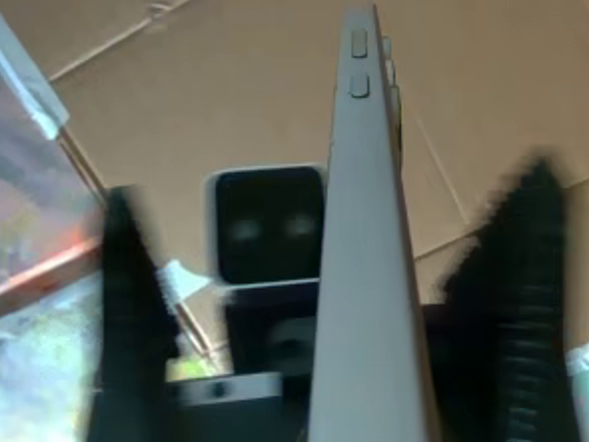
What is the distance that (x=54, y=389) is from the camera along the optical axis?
90.7cm

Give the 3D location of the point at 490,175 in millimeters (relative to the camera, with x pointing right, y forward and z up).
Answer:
(221, 713, 51)

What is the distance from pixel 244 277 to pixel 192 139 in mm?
566

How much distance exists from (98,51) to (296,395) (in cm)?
64.3

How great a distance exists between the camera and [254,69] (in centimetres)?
71.5

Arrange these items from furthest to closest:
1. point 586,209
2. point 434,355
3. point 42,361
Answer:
1. point 42,361
2. point 586,209
3. point 434,355

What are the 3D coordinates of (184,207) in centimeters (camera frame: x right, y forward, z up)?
(-12.8, 78.2, 1.6)

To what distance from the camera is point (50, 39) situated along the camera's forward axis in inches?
29.05

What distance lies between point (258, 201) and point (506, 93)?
0.54m

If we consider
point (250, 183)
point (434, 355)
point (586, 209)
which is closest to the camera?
point (434, 355)

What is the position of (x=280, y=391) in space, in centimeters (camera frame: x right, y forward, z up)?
(-0.3, 17.6, -4.6)

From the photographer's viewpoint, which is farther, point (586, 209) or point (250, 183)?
point (586, 209)

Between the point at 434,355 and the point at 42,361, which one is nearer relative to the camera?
the point at 434,355

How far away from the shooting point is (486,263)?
0.13 meters

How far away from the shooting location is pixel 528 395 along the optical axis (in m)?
0.12

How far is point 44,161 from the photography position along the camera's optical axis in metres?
0.80

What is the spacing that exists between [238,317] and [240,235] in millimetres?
26

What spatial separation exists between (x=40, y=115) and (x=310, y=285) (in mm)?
651

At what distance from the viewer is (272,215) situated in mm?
214

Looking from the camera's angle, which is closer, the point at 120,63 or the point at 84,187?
the point at 120,63

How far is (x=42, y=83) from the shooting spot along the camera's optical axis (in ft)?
2.48

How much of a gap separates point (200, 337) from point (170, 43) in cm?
35.9

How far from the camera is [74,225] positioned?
0.82 meters
